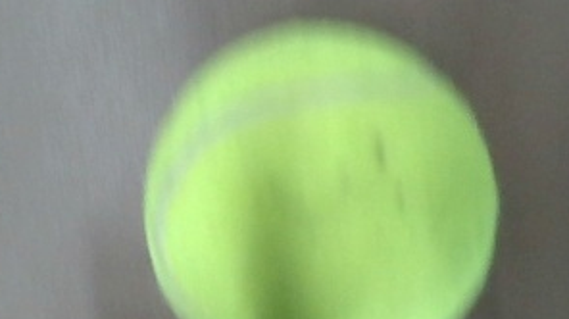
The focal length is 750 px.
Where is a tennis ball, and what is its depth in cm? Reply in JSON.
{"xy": [323, 187], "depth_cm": 13.2}
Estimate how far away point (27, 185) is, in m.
0.162
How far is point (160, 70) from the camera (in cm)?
16.1
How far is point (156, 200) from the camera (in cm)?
13.6
